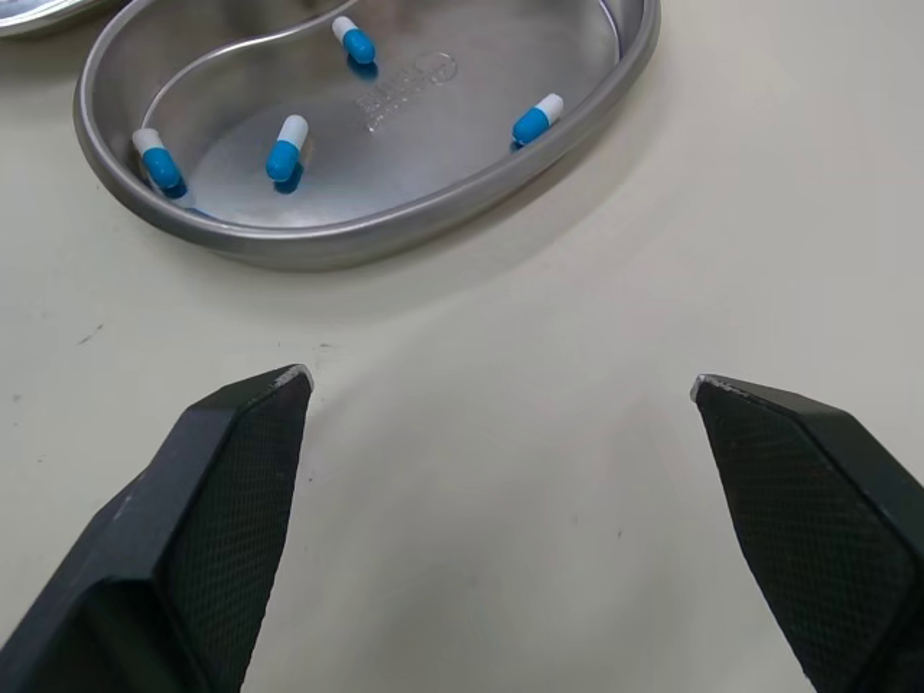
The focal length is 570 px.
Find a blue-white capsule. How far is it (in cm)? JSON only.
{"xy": [546, 111], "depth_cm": 16.9}
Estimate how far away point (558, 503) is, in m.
0.12
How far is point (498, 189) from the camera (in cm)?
14.4
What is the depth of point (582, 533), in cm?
12.0
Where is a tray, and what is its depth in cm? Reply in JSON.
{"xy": [409, 152], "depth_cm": 17.2}
